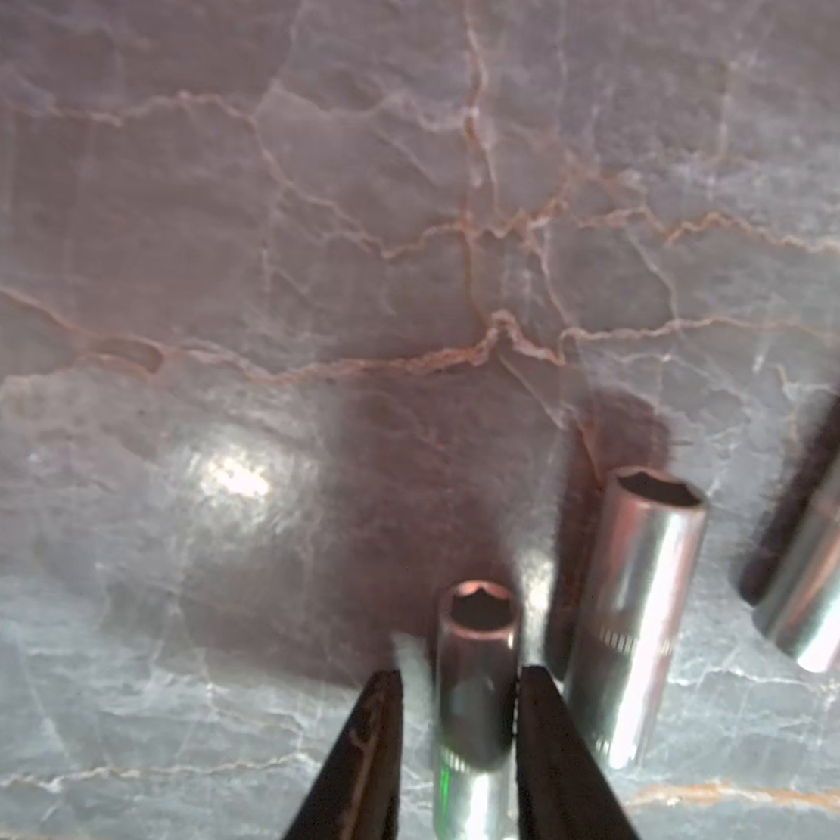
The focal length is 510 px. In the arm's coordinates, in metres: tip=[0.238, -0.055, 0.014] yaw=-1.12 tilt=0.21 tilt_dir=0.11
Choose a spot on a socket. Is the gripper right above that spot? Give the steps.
Socket: pixel (477, 645)
Where the gripper would land: (459, 693)
Gap right in the picture ≈ 0.002 m
Gap up in the picture ≈ 0.016 m
Picture right, in the arm's axes = (cos(yaw), sin(yaw)) = (cos(-1.12), sin(-1.12)) = (0.436, -0.900)
Picture up, in the arm's axes = (-sin(yaw), cos(yaw)) = (0.900, 0.436)
Move = gap right × picture right + gap up × picture up = 0.002 × (0.436, -0.900) + 0.016 × (0.900, 0.436) = (0.015, 0.005) m
Goal = tip + move = (0.238, -0.055) + (0.015, 0.005) = (0.253, -0.050) m
Length of the move = √(0.015² + 0.005²) = 0.016 m
Lined up (within 0.02 m)? 0.016 < 0.02, so yes
